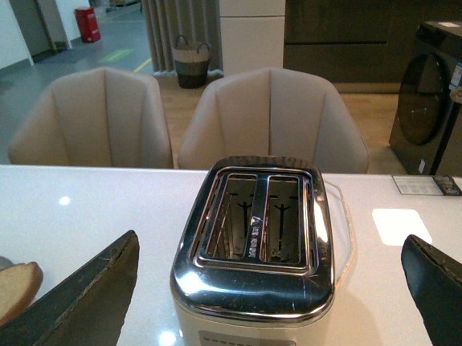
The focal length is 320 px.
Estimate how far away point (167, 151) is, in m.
0.893
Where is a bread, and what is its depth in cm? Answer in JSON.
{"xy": [14, 285], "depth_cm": 43.3}
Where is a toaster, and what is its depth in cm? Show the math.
Pixel: (253, 270)
Edge pixels: (174, 258), (333, 258)
Apparent span = 333 − 174 = 159 px
Physical span ≈ 15.4 cm
Depth = focal length × physical span / apparent span = 320 × 15.4 / 159 = 31.0 cm
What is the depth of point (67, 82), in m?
0.957
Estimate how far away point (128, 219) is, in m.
0.653
